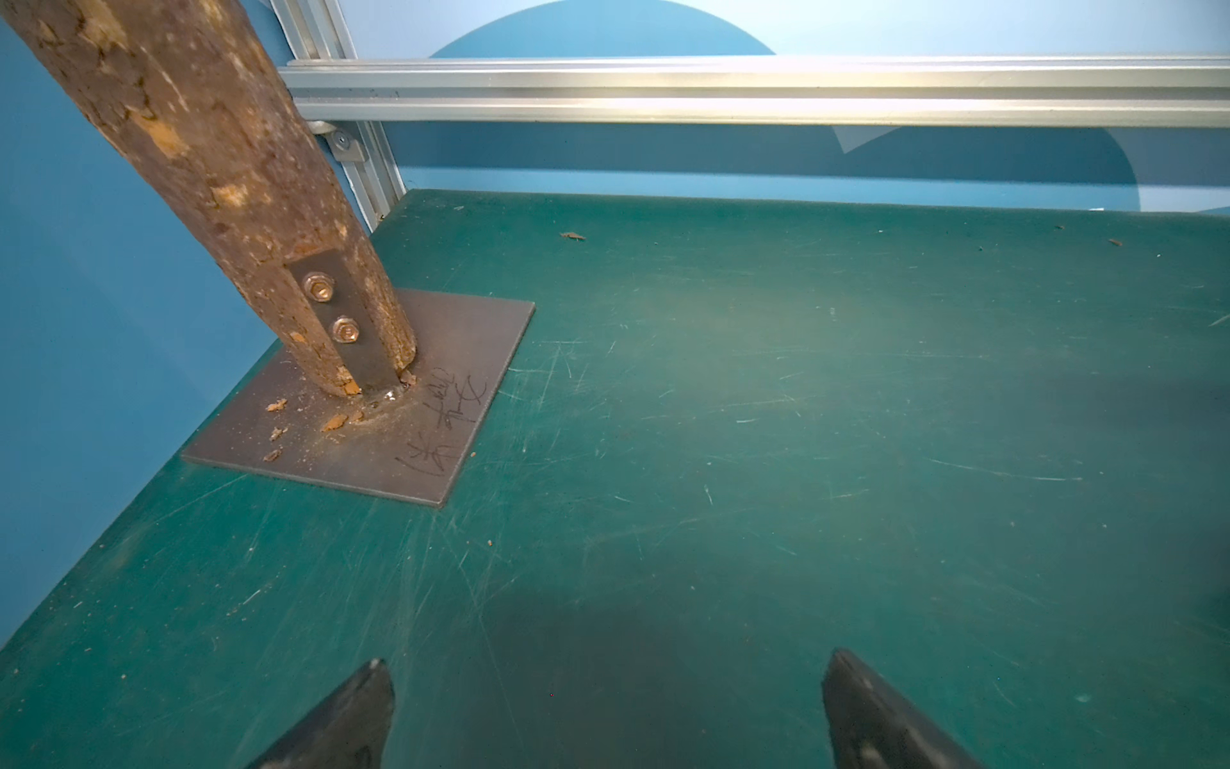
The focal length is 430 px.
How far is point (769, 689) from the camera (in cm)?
14.3
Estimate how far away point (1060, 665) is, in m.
0.145
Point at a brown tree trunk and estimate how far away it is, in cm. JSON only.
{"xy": [164, 68], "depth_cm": 11.9}
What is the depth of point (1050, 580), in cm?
16.2
